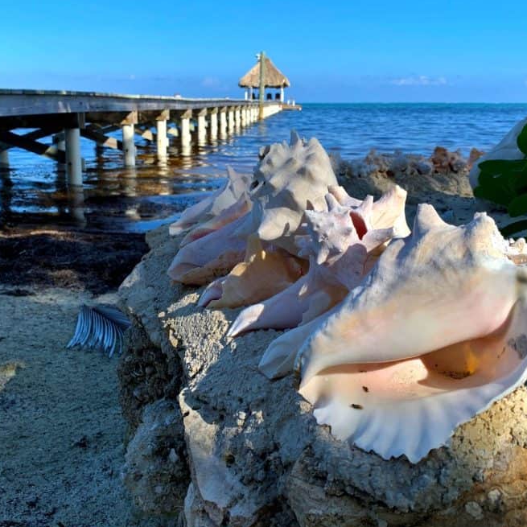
**Question:** What's the depth to the spot at pixel x=202, y=404 in cm? Reply in plain English.
**Answer:** Roughly 86.3 centimeters.

**Question:** the depth at the conch shell @ x=431, y=335 in cm? Reply in plain English.
**Answer:** It's 71.8 centimeters away.

**Question:** How much larger is the depth of the white spiky shell @ x=329, y=262 than that of the spot at pixel x=406, y=356 in cm? Reply in plain English.
**Answer:** About 14.2 centimeters.

**Question:** Find the depth of the spot at pixel x=400, y=249. Report lengths in cm. Reply in plain English.
**Answer:** Looks like 74.5 centimeters.

**Question:** Tell me the distance from the camera to the spot at pixel x=212, y=440. Report lengths in cm. Reply in plain English.
**Answer:** Maybe 82.0 centimeters.

**Question:** Please give distance of the conch shell @ x=431, y=335 from the white spiky shell @ x=329, y=262. Report lengths in cm. Reply in plain English.
**Answer:** 17.3 centimeters

